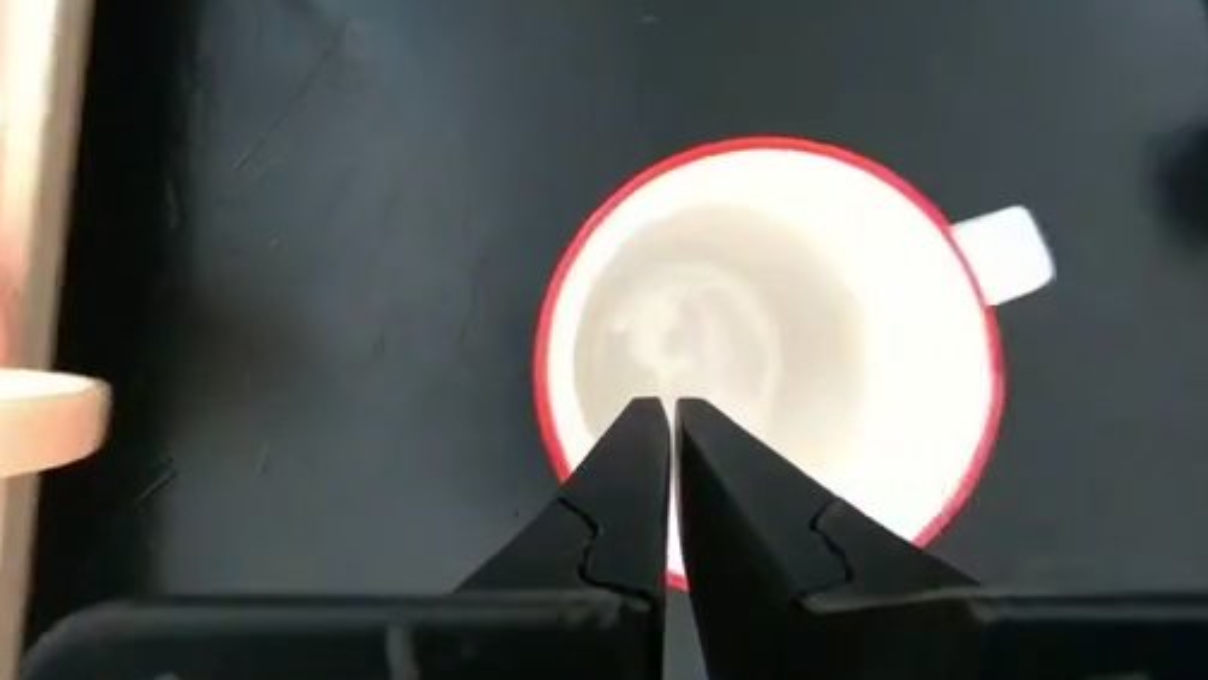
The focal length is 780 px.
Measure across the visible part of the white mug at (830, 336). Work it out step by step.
Physical span ~ 8.4 cm
Opposite edges: (551, 286), (1002, 368)
Span in pixels = sqrt((1002 - 551)**2 + (368 - 286)**2) = 458 px
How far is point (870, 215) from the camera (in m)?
0.149
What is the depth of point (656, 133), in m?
0.251
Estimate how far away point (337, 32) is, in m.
0.246
